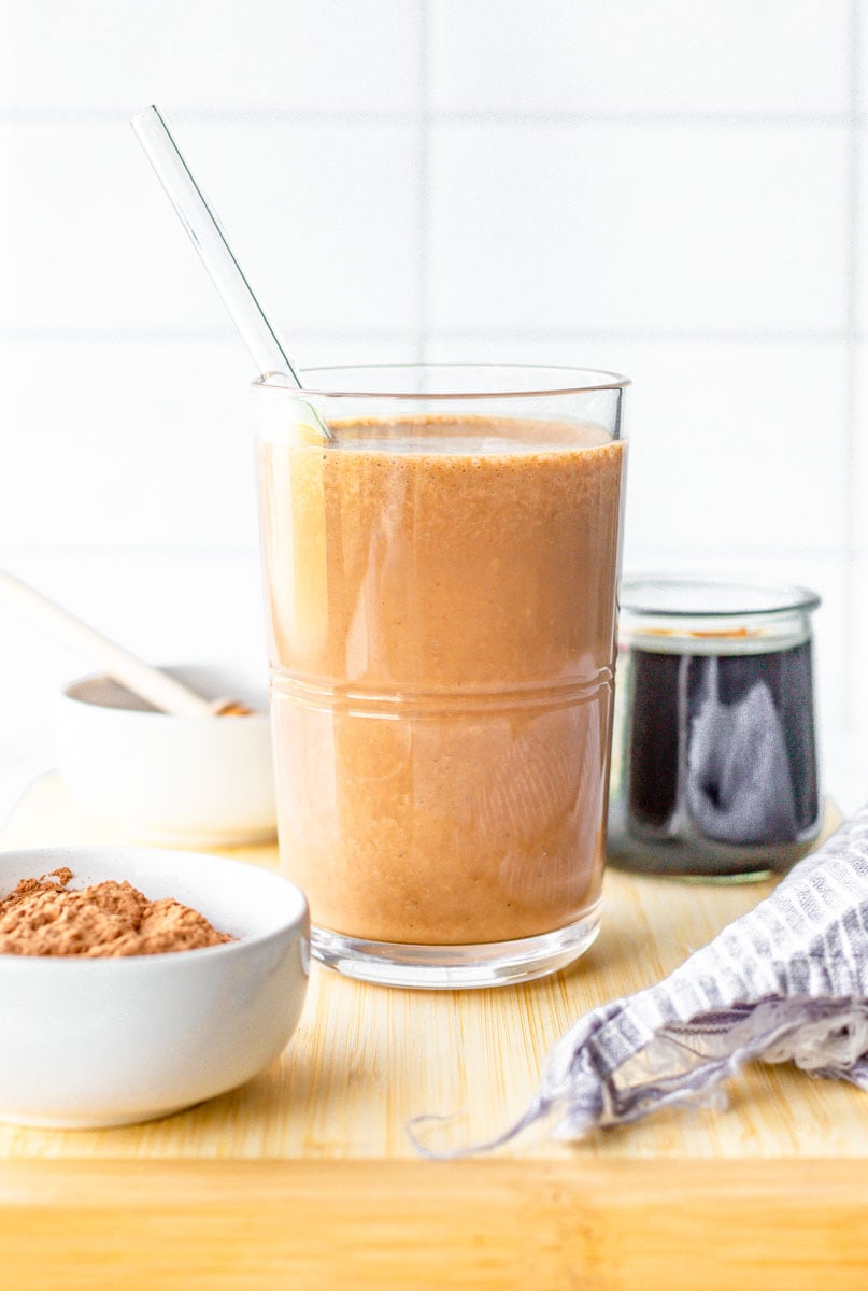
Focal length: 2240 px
From the lens, the white ceramic bowl at pixel <169, 762> is about 616 mm away.
The glass jar at pixel <713, 729> sits 597 mm from the camera.
The camera is separated from the glass straw at pixel <212, 247> by 524 mm.
The front-to-back separation from the spot at <449, 1064> back to the spot at <701, 731> is 107 mm.
From the viewpoint of this photo, the drinking glass at pixel <441, 658> is 508 mm away.
